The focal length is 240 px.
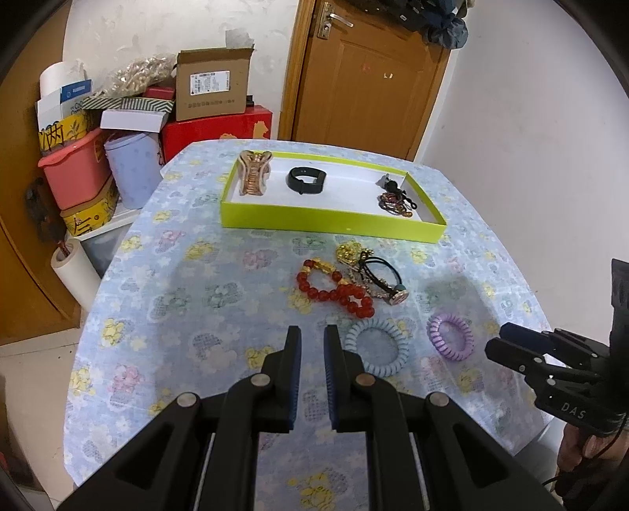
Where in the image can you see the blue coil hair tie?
(378, 345)

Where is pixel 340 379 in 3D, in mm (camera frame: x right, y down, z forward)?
(10, 39, 79)

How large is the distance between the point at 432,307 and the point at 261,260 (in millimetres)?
179

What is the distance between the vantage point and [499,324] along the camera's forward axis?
22.2cm

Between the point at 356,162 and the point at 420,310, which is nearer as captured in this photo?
the point at 420,310

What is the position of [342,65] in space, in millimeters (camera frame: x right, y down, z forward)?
(135, -875, 757)

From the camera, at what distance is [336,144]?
3.563 feet

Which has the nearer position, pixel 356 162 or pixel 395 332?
pixel 395 332

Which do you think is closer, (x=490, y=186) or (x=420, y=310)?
(x=420, y=310)

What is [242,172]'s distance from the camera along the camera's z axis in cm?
28.3

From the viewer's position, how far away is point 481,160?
3.282 ft

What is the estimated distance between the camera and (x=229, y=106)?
65.0 centimetres

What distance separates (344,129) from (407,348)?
1.133 metres

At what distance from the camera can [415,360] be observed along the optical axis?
0.183 metres

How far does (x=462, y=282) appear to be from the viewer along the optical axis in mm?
258

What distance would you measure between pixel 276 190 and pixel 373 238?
0.477 feet

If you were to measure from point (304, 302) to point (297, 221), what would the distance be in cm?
9.4

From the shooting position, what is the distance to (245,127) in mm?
727
